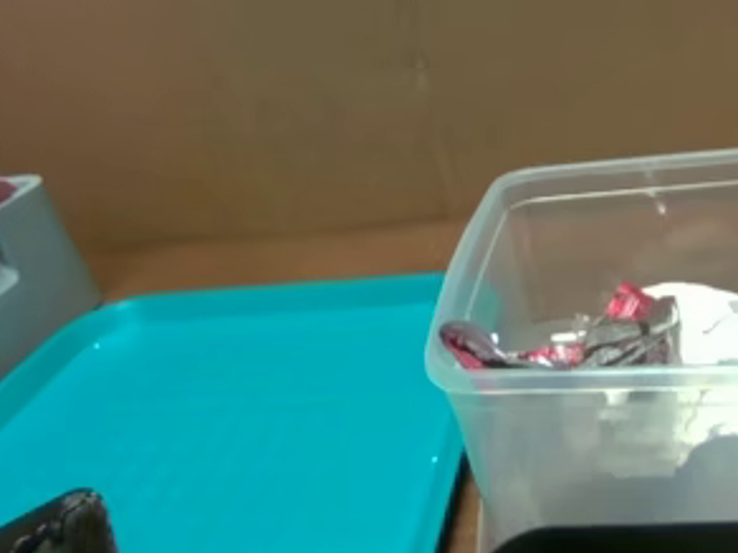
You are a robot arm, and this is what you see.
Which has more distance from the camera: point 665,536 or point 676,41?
point 676,41
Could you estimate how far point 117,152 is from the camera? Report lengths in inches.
27.7
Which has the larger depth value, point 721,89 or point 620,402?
point 721,89
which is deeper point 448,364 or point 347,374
point 347,374
